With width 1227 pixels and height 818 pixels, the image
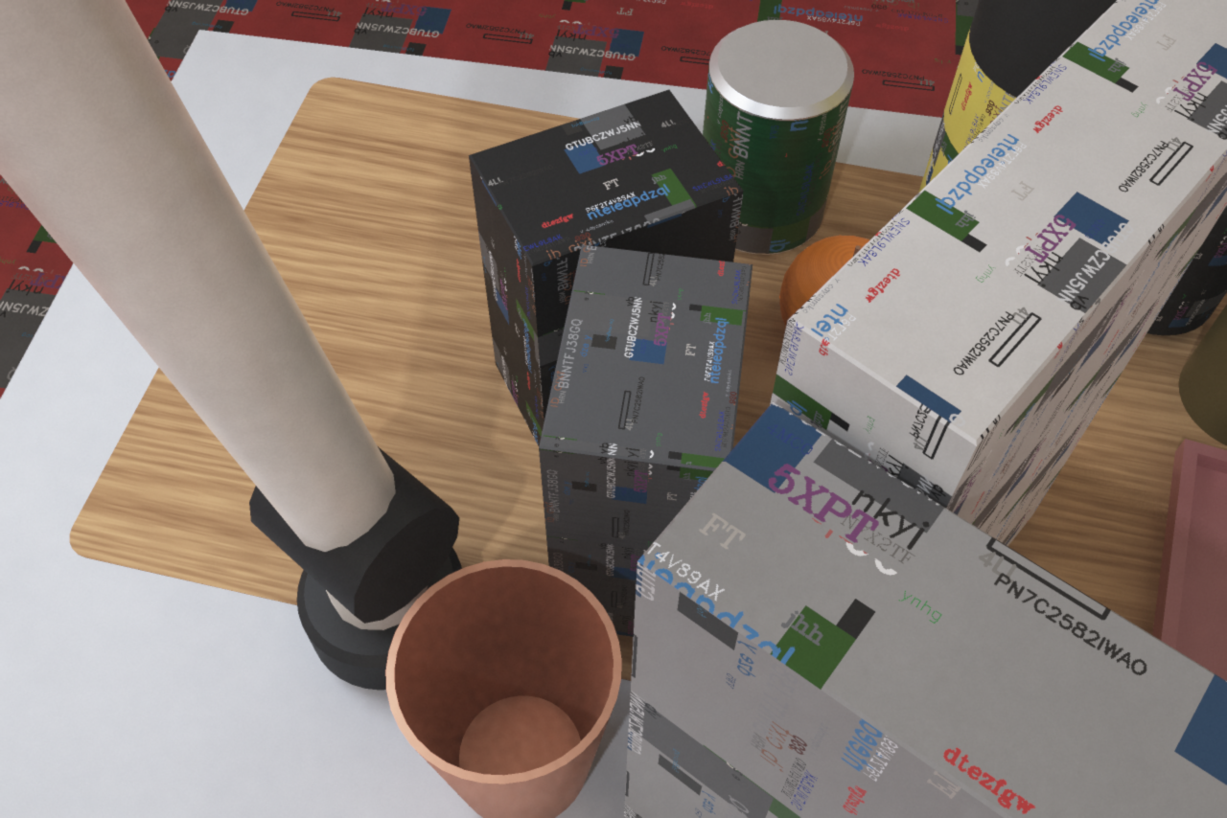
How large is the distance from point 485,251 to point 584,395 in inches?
5.61

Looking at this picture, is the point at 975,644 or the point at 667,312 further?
the point at 667,312

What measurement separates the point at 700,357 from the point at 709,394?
0.017 meters

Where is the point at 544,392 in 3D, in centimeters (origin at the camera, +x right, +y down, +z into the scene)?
(-3.2, -0.8, 55.5)

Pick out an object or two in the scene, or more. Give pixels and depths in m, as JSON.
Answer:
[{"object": "cup", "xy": [506, 685], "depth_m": 0.528}]

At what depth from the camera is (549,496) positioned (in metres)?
0.456

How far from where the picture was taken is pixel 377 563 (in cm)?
44.9

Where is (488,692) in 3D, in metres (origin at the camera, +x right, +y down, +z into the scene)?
(-0.055, 0.124, 0.526)

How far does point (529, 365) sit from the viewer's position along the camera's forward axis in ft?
1.828

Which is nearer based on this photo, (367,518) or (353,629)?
(367,518)

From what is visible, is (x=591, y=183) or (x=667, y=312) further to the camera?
(x=591, y=183)

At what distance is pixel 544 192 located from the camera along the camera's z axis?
500 millimetres

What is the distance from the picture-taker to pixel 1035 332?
0.279 meters

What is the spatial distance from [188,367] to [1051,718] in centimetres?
23.6

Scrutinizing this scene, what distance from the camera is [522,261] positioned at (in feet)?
1.611

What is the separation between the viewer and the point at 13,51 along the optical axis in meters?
0.229

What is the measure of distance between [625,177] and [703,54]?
1371mm

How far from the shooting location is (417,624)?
45.1 centimetres
